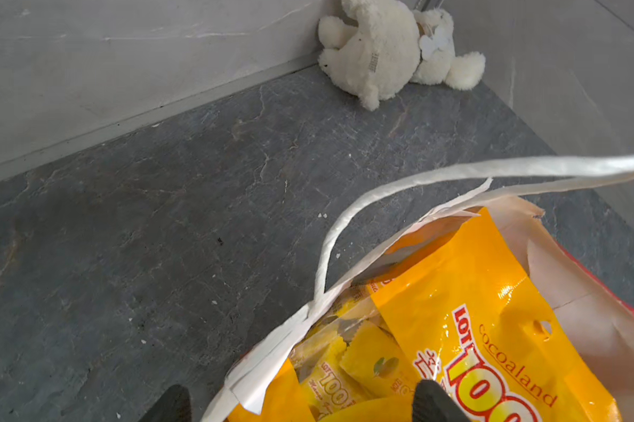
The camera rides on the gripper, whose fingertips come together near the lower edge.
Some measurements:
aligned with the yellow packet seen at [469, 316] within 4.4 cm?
Nope
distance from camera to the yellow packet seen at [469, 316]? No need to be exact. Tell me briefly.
Close to 17 cm.
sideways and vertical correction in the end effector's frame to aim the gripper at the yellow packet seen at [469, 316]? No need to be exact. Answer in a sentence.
Go 8 cm to the right and 4 cm down.
